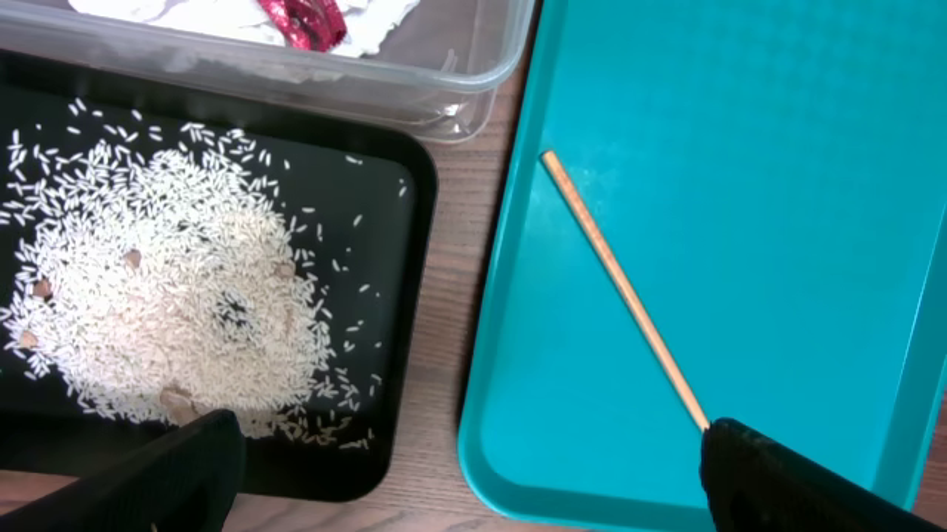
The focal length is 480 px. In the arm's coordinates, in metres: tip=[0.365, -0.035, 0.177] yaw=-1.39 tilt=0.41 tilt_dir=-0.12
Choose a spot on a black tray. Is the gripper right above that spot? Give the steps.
Black tray: at (61, 442)
Where the gripper would land: (431, 304)
Offset right in the image ≈ -0.194 m
Offset up in the image ≈ -0.070 m
Image right, in the arm's axes = (cos(yaw), sin(yaw)) = (cos(-1.39), sin(-1.39)) = (0.180, -0.984)
Image up, in the arm's axes = (-sin(yaw), cos(yaw)) = (0.984, 0.180)
Move = offset right · image right + offset up · image up = -0.194 · (0.180, -0.984) + (-0.070) · (0.984, 0.180) = (-0.104, 0.178) m
Target = tip + move = (0.365, -0.035) + (-0.104, 0.178) = (0.261, 0.143) m
Distance to move = √((-0.104)² + 0.178²) = 0.206 m
Lined up (within 0.02 m)? 0.206 ≥ 0.02, so no
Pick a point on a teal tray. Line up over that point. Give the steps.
Teal tray: at (737, 117)
Where the gripper would land: (431, 304)
Offset right in the image ≈ 0.183 m
Offset up in the image ≈ 0.114 m
Image right, in the arm's axes = (cos(yaw), sin(yaw)) = (cos(-1.39), sin(-1.39)) = (0.180, -0.984)
Image up, in the arm's axes = (-sin(yaw), cos(yaw)) = (0.984, 0.180)
Move = offset right · image right + offset up · image up = 0.183 · (0.180, -0.984) + 0.114 · (0.984, 0.180) = (0.145, -0.160) m
Target = tip + move = (0.365, -0.035) + (0.145, -0.160) = (0.510, -0.195) m
Distance to move = √(0.145² + (-0.160)²) = 0.216 m
Lined up already (within 0.02 m)? 0.216 ≥ 0.02, so no
